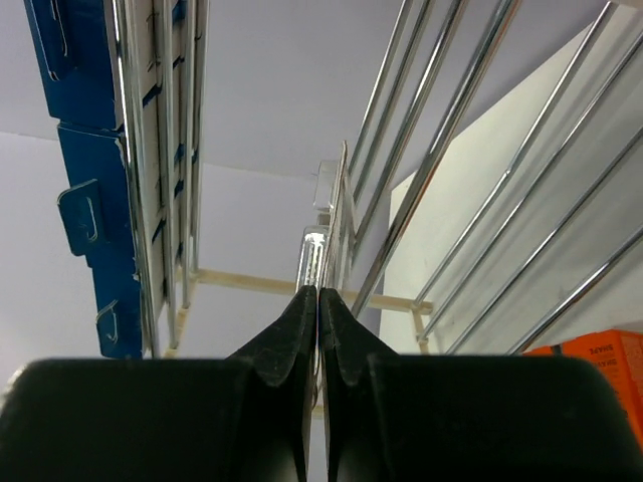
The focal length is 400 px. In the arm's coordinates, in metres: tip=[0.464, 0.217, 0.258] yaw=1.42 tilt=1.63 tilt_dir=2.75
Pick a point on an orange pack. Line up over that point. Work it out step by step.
Orange pack: at (615, 350)
Where the gripper would land: right of the picture
Offset right in the picture ≈ -0.063 m
Offset up in the picture ≈ 0.061 m
Picture right, in the arm's axes = (cos(yaw), sin(yaw)) = (cos(1.42), sin(1.42)) = (0.150, 0.989)
Picture up, in the arm's axes = (-sin(yaw), cos(yaw)) = (-0.989, 0.150)
Move = offset right × picture right + offset up × picture up = -0.063 × (0.150, 0.989) + 0.061 × (-0.989, 0.150) = (-0.070, -0.053) m
Goal = tip + move = (0.464, 0.217) + (-0.070, -0.053) = (0.394, 0.164) m
Distance to move = √((-0.070)² + (-0.053)²) = 0.088 m
Lined up before moving (within 0.02 m)? 0.088 ≥ 0.02, so no
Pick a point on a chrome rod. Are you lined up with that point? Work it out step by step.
Chrome rod: at (396, 233)
Where the gripper would land: right of the picture
Offset right in the picture ≈ -0.028 m
Offset up in the picture ≈ 0.098 m
Picture right, in the arm's axes = (cos(yaw), sin(yaw)) = (cos(1.42), sin(1.42)) = (0.150, 0.989)
Picture up, in the arm's axes = (-sin(yaw), cos(yaw)) = (-0.989, 0.150)
Move = offset right × picture right + offset up × picture up = -0.028 × (0.150, 0.989) + 0.098 × (-0.989, 0.150) = (-0.101, -0.013) m
Goal = tip + move = (0.464, 0.217) + (-0.101, -0.013) = (0.363, 0.204) m
Distance to move = √((-0.101)² + (-0.013)²) = 0.102 m
Lined up (within 0.02 m)? 0.102 ≥ 0.02, so no
